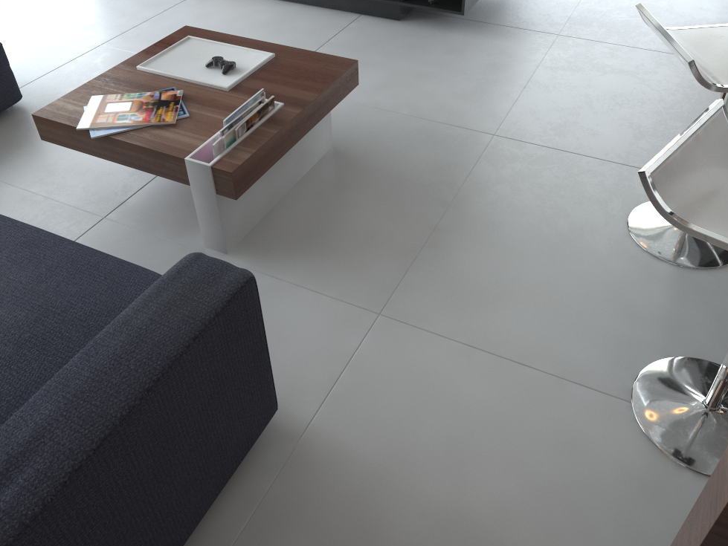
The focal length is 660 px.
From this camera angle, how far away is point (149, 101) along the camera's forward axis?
7.05 ft

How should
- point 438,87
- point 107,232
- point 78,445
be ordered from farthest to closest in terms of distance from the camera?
1. point 438,87
2. point 107,232
3. point 78,445

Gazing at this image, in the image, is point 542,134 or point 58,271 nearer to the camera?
point 58,271

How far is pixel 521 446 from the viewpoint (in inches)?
63.1

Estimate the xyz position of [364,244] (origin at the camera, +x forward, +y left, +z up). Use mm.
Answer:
(2143, 0, 95)

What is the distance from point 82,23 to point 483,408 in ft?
10.3

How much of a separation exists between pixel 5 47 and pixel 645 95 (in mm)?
3153

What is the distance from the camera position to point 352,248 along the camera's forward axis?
213 cm

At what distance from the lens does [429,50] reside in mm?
3192

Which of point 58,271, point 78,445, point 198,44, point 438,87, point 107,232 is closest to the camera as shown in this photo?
point 78,445

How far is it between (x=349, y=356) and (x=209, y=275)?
599 mm

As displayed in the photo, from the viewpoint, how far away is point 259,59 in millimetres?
2381

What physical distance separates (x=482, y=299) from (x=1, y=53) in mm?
2222

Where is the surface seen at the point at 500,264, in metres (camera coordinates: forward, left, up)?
(2.06, -0.43, 0.03)

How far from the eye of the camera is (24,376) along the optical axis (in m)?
1.38

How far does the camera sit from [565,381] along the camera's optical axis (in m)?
1.73

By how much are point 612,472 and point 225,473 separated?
876mm

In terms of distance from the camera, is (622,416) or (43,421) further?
(622,416)

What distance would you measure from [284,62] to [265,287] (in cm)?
90

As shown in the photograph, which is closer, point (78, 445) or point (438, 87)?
point (78, 445)

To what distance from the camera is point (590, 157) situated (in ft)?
8.14

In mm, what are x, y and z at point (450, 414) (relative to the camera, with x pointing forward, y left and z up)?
(1671, -215, -349)

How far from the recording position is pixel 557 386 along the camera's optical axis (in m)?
1.72
